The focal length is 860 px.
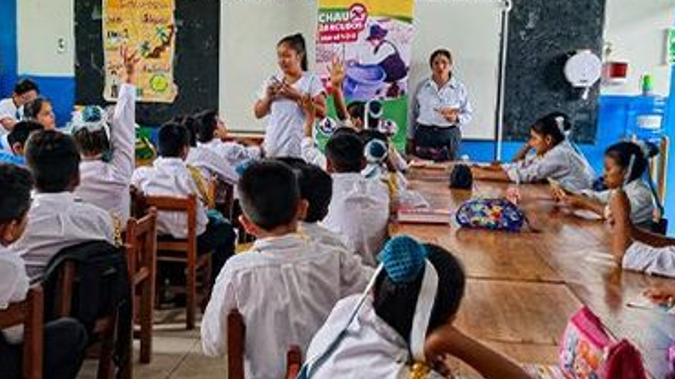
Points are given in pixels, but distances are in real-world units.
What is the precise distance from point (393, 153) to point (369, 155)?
1.18 metres

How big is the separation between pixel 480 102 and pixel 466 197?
4.00 metres

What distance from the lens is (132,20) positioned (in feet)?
27.4

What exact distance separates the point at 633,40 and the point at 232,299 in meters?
6.80

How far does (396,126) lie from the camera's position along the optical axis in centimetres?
790

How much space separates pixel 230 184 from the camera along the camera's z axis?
5502 mm

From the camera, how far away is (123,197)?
13.3 feet

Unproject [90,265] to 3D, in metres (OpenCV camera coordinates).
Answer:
(-0.81, 0.25, 2.78)

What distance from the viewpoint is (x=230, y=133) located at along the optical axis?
316 inches

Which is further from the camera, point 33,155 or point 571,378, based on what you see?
point 33,155

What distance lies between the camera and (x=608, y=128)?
321 inches

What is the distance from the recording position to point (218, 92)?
8.40 m

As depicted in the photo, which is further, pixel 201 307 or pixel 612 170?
pixel 201 307

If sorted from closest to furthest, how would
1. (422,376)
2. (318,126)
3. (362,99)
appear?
(422,376)
(318,126)
(362,99)

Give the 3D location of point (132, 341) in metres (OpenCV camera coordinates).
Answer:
(-0.92, 0.68, 3.78)

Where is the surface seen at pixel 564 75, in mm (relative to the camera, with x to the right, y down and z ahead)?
(2056, -1033, 8057)

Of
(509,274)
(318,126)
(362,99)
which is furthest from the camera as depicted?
(362,99)

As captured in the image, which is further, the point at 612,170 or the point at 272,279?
the point at 612,170

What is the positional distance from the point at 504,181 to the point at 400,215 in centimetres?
167

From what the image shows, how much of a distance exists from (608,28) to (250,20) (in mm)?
3296

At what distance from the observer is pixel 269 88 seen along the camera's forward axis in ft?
18.4

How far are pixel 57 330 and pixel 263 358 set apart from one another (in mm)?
700

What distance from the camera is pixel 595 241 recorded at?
334 cm
